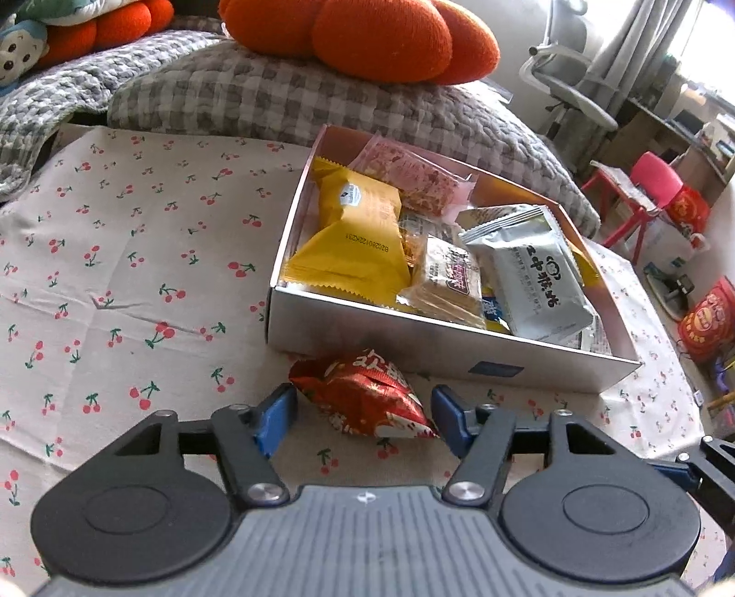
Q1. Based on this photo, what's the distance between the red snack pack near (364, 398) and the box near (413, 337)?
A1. It comes to 1.5 inches.

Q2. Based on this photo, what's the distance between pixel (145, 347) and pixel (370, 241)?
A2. It comes to 5.4 inches.

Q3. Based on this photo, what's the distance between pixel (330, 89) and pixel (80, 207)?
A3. It comes to 10.4 inches.

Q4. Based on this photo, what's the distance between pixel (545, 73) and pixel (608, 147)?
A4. It comes to 28.7 inches.

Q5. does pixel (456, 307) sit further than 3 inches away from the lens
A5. yes

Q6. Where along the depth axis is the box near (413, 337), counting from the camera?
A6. The depth is 6.3 inches.

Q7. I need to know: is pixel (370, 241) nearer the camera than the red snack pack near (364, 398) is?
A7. no

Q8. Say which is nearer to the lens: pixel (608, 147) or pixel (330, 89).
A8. Should be pixel (330, 89).

